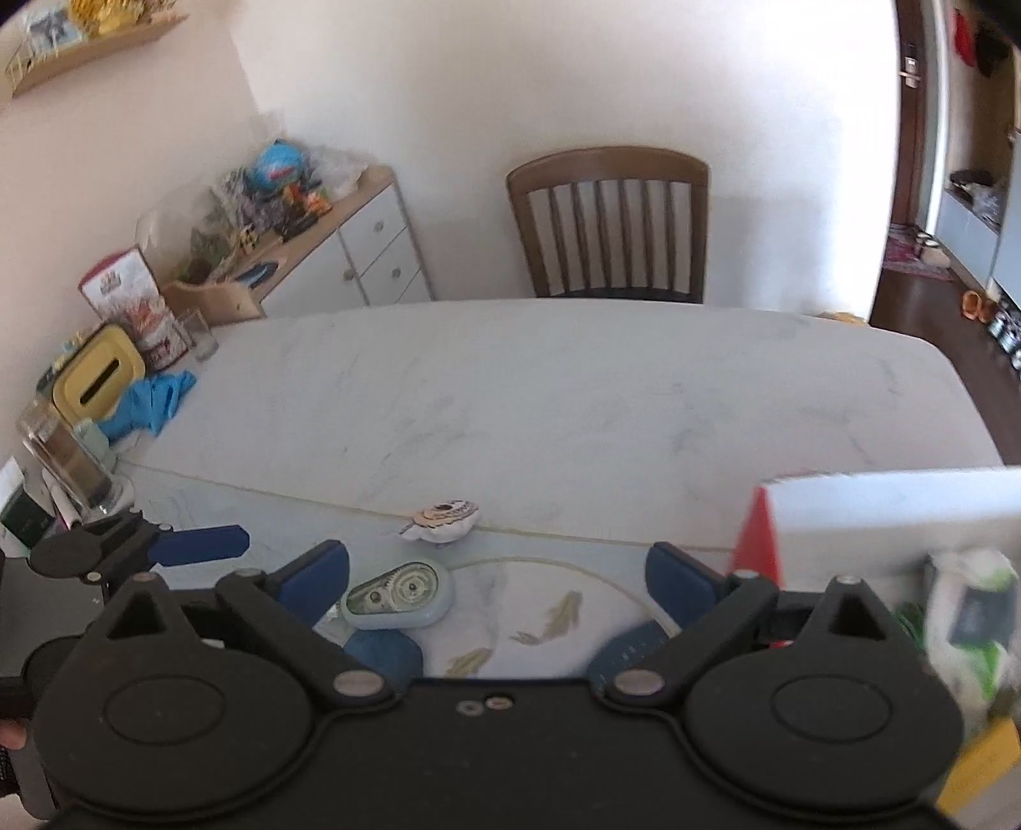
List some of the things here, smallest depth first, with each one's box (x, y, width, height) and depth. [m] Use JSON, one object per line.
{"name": "white seashell", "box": [400, 500, 81, 44], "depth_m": 0.313}
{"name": "blue cloth", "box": [97, 371, 100, 73], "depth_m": 0.554}
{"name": "red and white bag", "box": [79, 248, 109, 125], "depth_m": 0.578}
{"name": "clear drinking glass", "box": [179, 309, 39, 53], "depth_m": 0.659}
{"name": "wooden chair", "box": [507, 146, 203, 157], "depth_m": 1.020}
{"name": "white drawer cabinet", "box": [261, 178, 170, 140], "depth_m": 1.048}

